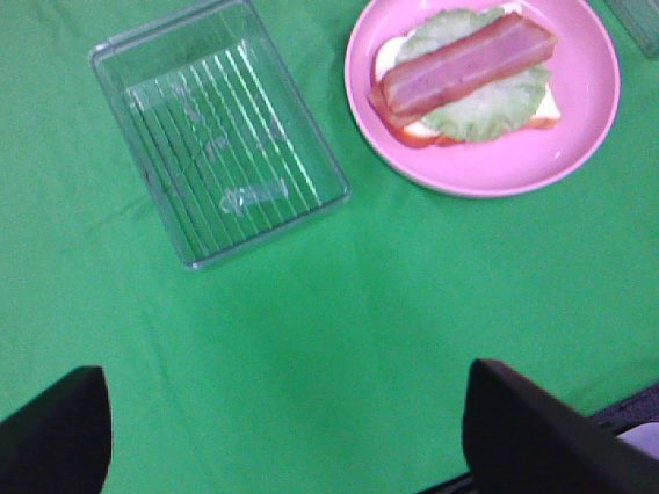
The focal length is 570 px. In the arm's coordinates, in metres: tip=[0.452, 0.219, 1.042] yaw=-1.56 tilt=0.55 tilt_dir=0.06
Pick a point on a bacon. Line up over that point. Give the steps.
Bacon: pixel (428, 81)
Where the gripper would land: (287, 374)
Error right in the picture ≈ 0.105 m
Error up in the picture ≈ 0.223 m
Picture right, in the arm's axes = (cos(yaw), sin(yaw)) = (cos(-1.56), sin(-1.56)) = (0.011, -1.000)
Picture up, in the arm's axes = (-sin(yaw), cos(yaw)) = (1.000, 0.011)
Move = error right × picture right + error up × picture up = 0.105 × (0.011, -1.000) + 0.223 × (1.000, 0.011) = (0.224, -0.103) m
Target = tip + move = (0.452, 0.219) + (0.224, -0.103) = (0.676, 0.116) m
Length of the move = √(0.224² + (-0.103)²) = 0.247 m
Already lined up (within 0.02 m)? 0.247 ≥ 0.02, so no
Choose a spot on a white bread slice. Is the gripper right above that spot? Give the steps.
White bread slice: pixel (418, 136)
Where the gripper would land: (287, 374)
Error right in the picture ≈ 0.099 m
Error up in the picture ≈ 0.184 m
Picture right, in the arm's axes = (cos(yaw), sin(yaw)) = (cos(-1.56), sin(-1.56)) = (0.011, -1.000)
Picture up, in the arm's axes = (-sin(yaw), cos(yaw)) = (1.000, 0.011)
Move = error right × picture right + error up × picture up = 0.099 × (0.011, -1.000) + 0.184 × (1.000, 0.011) = (0.185, -0.097) m
Target = tip + move = (0.452, 0.219) + (0.185, -0.097) = (0.637, 0.122) m
Length of the move = √(0.185² + (-0.097)²) = 0.209 m
Lined up (within 0.02 m)? 0.209 ≥ 0.02, so no
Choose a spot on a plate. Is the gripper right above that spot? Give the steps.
Plate: pixel (518, 162)
Where the gripper would land: (287, 374)
Error right in the picture ≈ 0.181 m
Error up in the picture ≈ 0.168 m
Picture right, in the arm's axes = (cos(yaw), sin(yaw)) = (cos(-1.56), sin(-1.56)) = (0.011, -1.000)
Picture up, in the arm's axes = (-sin(yaw), cos(yaw)) = (1.000, 0.011)
Move = error right × picture right + error up × picture up = 0.181 × (0.011, -1.000) + 0.168 × (1.000, 0.011) = (0.170, -0.179) m
Target = tip + move = (0.452, 0.219) + (0.170, -0.179) = (0.622, 0.040) m
Length of the move = √(0.170² + (-0.179)²) = 0.247 m
Lined up (within 0.02 m)? 0.247 ≥ 0.02, so no
